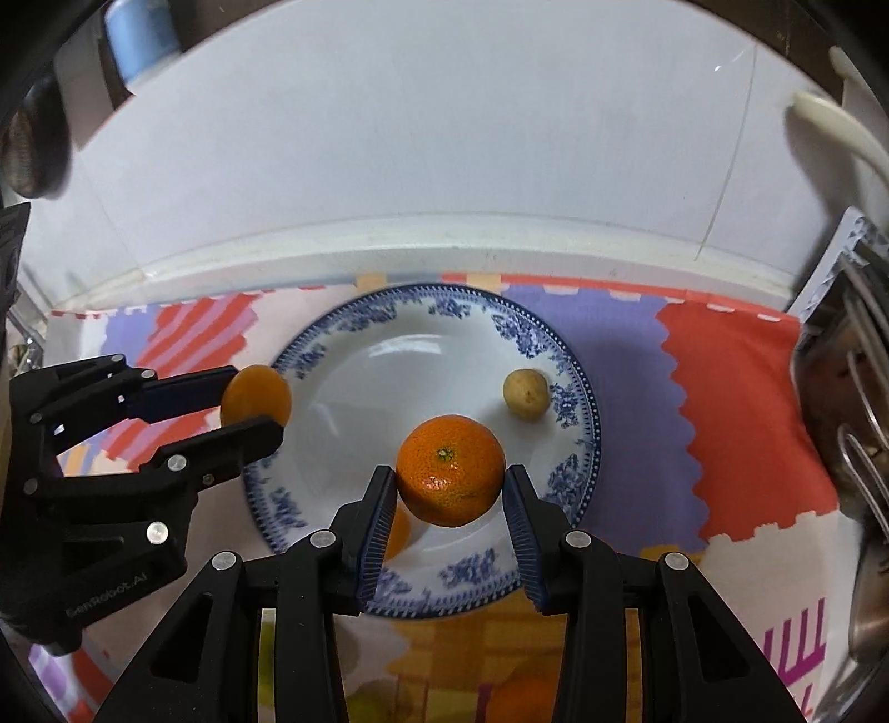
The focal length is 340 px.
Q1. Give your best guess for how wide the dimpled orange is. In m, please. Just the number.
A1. 0.039

